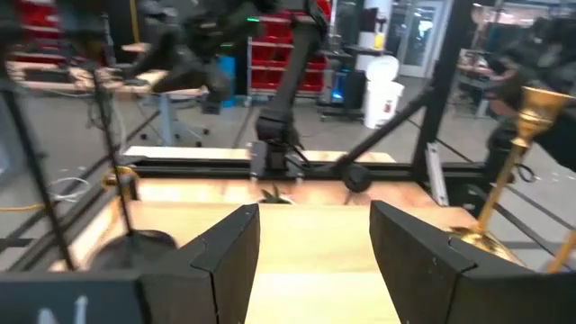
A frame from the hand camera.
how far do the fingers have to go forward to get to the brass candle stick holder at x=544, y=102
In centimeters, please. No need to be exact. 12
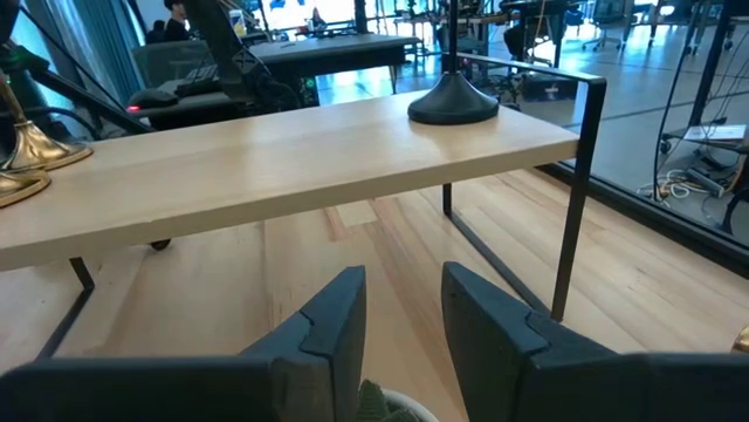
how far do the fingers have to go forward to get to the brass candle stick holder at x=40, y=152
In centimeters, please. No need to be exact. 17
